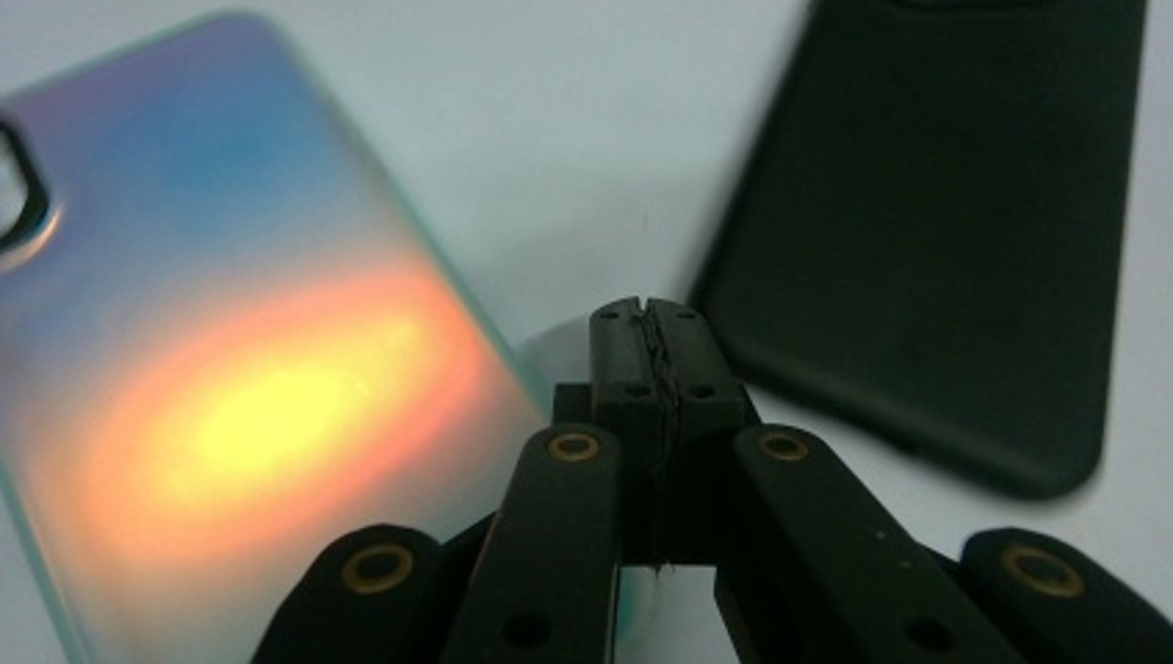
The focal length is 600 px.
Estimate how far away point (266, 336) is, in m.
0.110
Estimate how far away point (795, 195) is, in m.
0.118
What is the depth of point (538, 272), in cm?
11.9
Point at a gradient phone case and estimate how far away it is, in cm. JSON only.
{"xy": [266, 394], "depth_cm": 10.6}
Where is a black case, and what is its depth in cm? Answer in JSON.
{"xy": [906, 291], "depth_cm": 11.2}
